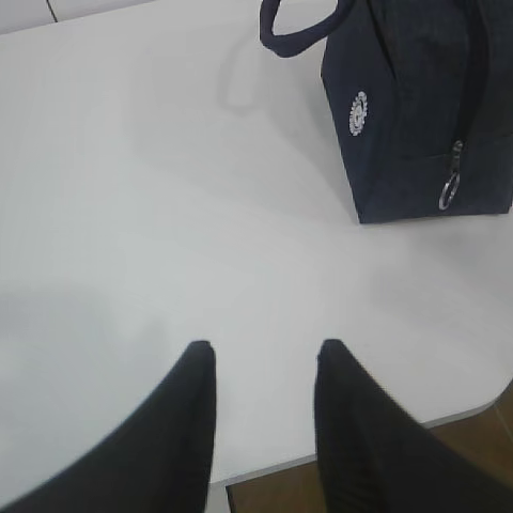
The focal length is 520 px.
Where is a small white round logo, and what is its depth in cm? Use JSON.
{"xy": [359, 107], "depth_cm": 42.5}
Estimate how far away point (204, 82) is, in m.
0.57
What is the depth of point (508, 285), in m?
0.40
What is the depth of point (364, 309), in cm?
39.7
